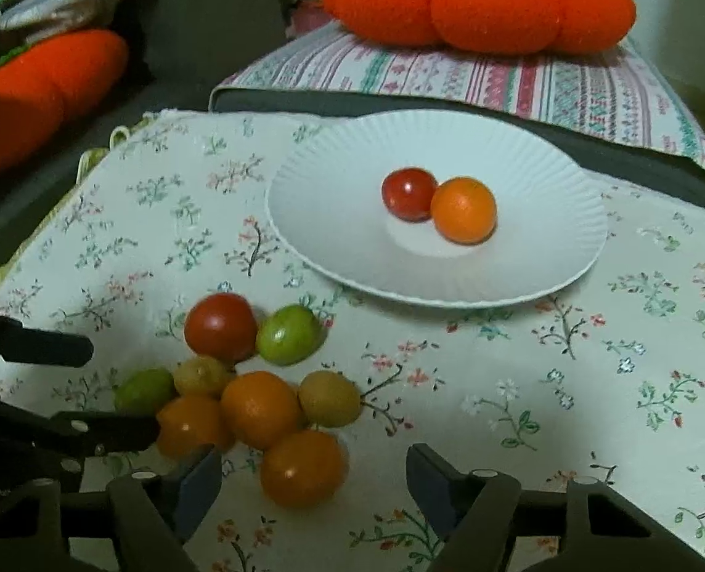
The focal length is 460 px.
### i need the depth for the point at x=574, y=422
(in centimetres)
approx. 19.7 centimetres

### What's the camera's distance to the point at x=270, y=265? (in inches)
approx. 11.7 inches

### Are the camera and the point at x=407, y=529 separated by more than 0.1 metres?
yes

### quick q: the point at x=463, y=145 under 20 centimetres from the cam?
no

